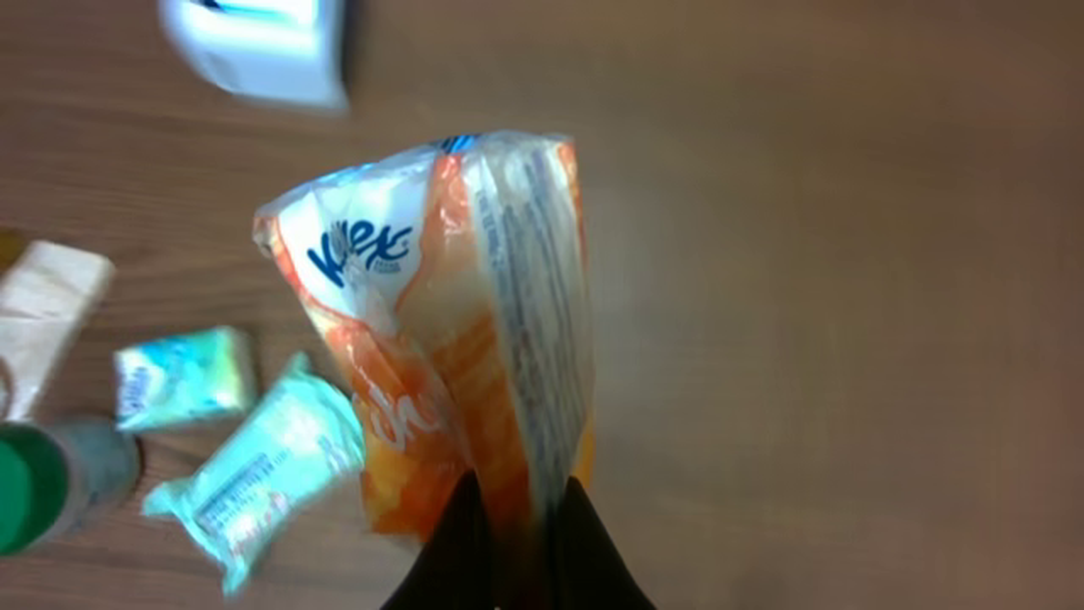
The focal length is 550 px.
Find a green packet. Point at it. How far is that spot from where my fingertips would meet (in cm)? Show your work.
Where the fingertips would meet: at (535, 504), depth ≈ 9.5 cm
Green packet: at (295, 448), depth ≈ 32.8 cm
Ahead = object depth - fingertip depth = 32.8 - 9.5 = 23.3 cm
Right of the fingertips ≈ -14.4 cm
Down from the fingertips ≈ 5.3 cm
Total distance = √(ahead² + right² + down²) = √(23.3² + (-14.4)² + 5.3²) = 27.9 cm
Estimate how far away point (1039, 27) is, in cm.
39.5
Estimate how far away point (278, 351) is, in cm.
35.7
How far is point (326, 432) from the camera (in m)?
0.33
